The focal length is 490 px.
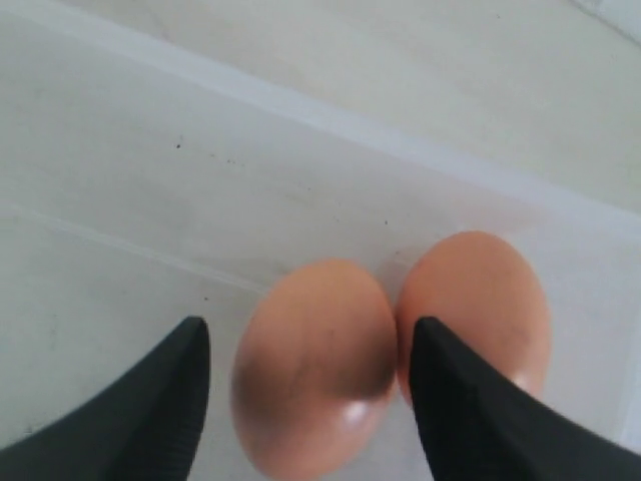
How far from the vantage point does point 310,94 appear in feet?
0.577

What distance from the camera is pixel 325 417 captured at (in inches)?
4.41

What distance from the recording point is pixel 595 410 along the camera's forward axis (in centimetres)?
17.2

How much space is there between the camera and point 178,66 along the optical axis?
0.560 feet

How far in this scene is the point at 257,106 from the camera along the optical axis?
17.3 cm

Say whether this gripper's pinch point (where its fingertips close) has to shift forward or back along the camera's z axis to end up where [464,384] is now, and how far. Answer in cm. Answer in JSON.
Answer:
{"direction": "back", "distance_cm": 3.5}

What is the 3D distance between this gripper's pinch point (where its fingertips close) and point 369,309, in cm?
1.7

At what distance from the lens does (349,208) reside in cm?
17.2

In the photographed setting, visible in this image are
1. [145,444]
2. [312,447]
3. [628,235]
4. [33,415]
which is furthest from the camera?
[628,235]

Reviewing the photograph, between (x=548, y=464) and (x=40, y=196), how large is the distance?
0.156m

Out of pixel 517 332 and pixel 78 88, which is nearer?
pixel 517 332

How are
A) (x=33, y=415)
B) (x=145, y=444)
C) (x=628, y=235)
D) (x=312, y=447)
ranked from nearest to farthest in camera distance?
(x=145, y=444) → (x=312, y=447) → (x=33, y=415) → (x=628, y=235)

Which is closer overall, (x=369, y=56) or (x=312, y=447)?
(x=312, y=447)

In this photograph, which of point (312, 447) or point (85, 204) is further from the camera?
point (85, 204)

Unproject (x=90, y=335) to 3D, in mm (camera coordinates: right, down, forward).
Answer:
(-71, 36, 154)

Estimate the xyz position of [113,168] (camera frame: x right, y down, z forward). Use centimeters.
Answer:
(-6.7, -1.6, 16.2)

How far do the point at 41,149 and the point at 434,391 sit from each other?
0.140 meters

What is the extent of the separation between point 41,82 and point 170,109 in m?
0.042

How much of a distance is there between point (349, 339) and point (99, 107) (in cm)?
11.3

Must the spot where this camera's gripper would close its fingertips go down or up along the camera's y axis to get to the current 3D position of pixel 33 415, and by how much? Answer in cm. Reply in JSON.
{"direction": "down", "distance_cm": 2.7}

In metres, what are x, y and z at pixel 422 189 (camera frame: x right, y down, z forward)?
(0.037, -0.010, 0.177)

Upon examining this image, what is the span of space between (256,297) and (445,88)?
10.2 cm

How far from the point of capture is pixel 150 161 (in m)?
0.164

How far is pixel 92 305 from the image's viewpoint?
0.155 m

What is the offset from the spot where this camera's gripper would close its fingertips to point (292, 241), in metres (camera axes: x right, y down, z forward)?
(-0.008, -0.024, 0.047)

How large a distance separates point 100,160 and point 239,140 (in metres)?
0.045

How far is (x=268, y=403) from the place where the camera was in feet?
0.373
